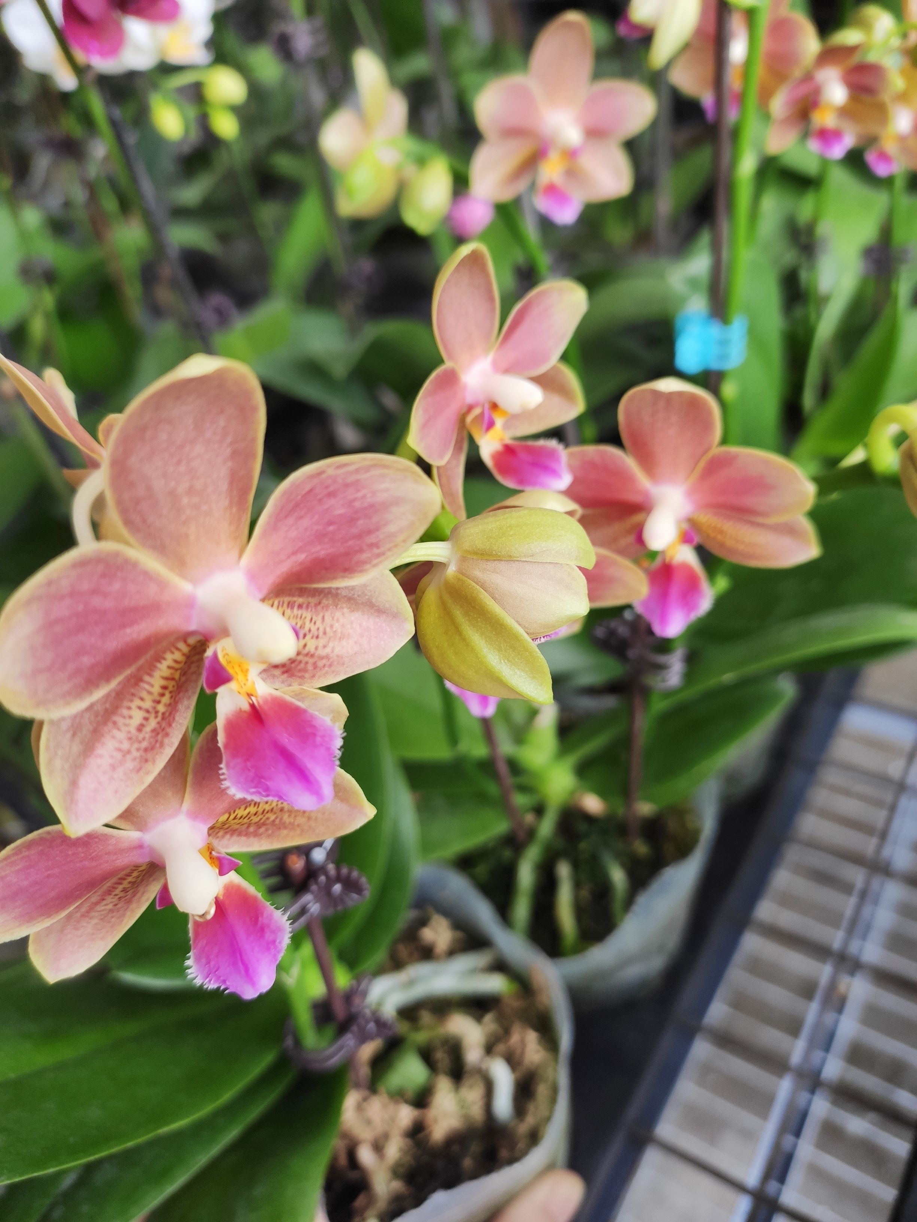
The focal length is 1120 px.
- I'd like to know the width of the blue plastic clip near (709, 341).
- 14 mm.
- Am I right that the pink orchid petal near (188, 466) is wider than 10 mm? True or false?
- True.
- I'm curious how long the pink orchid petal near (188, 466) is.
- 32 mm.
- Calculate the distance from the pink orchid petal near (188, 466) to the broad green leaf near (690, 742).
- 206 mm.
